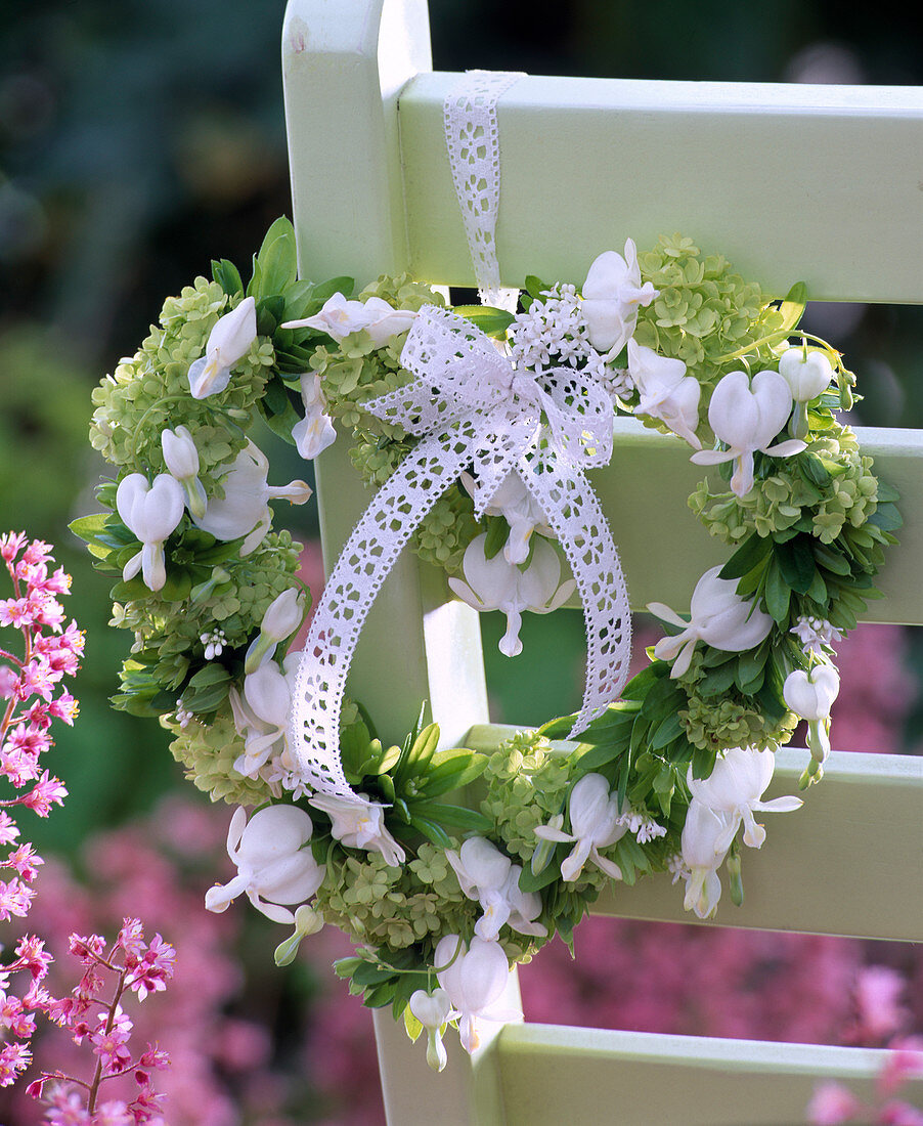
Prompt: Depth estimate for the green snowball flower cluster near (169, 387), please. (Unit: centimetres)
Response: Close to 59.1 cm.

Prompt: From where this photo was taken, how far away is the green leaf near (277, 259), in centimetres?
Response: The depth is 59.2 cm.

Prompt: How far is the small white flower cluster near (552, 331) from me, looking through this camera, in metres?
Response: 0.576 m.

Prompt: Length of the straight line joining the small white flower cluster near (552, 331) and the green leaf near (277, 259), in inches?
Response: Approximately 3.4 in.

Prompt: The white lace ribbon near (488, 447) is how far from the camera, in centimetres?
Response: About 58.8 cm from the camera.

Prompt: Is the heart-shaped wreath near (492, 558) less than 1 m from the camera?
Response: Yes

